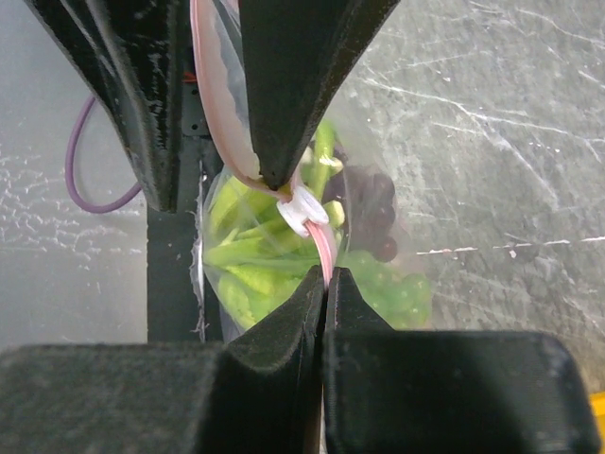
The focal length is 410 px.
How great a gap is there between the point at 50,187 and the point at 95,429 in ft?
1.615

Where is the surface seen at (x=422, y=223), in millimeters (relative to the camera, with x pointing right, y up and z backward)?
(125, 3, -418)

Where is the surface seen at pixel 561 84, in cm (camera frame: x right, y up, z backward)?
(29.3, 16.2, -43.2)

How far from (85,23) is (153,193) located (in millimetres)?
43

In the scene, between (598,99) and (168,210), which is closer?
(168,210)

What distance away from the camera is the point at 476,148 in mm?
427

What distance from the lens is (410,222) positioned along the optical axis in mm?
419

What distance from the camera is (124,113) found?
11.2cm

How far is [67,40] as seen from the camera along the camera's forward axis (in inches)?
4.15

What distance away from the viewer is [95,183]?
1.483ft

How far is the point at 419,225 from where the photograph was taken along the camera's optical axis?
0.418m

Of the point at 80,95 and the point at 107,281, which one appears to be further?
the point at 80,95

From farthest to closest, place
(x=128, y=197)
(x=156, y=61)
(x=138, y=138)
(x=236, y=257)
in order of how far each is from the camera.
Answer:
1. (x=128, y=197)
2. (x=236, y=257)
3. (x=138, y=138)
4. (x=156, y=61)

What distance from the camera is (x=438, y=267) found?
1.340 ft

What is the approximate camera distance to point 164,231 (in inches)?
17.10

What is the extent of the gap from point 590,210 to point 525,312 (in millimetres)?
133

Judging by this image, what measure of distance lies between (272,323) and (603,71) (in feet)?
1.730
